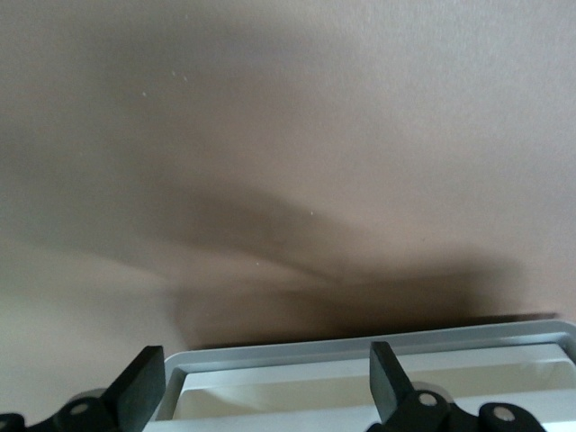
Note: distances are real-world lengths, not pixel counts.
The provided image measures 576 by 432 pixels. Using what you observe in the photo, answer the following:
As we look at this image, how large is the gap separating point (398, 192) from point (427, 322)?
4.15 inches

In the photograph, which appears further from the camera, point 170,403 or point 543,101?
point 170,403

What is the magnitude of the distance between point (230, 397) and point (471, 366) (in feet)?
0.50

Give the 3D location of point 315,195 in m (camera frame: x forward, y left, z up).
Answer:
(0.192, -0.014, 0.013)

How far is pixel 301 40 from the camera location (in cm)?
15.2

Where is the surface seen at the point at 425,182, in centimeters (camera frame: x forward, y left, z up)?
(18.5, -7.2, 2.0)

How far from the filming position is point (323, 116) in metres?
0.17

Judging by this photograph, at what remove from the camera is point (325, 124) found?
17.1 cm

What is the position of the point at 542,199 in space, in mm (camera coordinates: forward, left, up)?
(188, -137, 11)

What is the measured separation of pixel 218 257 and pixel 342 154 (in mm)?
99

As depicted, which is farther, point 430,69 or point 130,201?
point 130,201

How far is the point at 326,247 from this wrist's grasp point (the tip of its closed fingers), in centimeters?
7.2

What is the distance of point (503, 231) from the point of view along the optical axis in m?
0.20

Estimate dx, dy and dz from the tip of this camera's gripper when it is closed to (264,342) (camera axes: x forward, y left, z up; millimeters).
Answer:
(92, 9, -28)

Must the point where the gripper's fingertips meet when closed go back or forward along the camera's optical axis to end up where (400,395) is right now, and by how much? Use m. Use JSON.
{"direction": "back", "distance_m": 0.053}

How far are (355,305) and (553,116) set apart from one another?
0.15 m

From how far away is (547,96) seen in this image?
161 millimetres

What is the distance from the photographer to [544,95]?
0.16 m

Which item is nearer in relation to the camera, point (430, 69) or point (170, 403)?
point (430, 69)

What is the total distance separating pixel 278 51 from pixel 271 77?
0.01m

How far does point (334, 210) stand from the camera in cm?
19.6

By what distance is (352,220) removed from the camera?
0.20 metres

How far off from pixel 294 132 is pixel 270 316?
130mm

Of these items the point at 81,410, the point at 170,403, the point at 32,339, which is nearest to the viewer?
the point at 81,410

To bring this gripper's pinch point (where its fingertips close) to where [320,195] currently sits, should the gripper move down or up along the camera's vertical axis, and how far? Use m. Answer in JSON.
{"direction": "up", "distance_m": 0.075}

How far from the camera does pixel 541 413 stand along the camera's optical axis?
0.549 ft

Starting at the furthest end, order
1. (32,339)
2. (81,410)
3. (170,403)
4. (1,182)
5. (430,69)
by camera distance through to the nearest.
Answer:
(32,339), (170,403), (1,182), (430,69), (81,410)
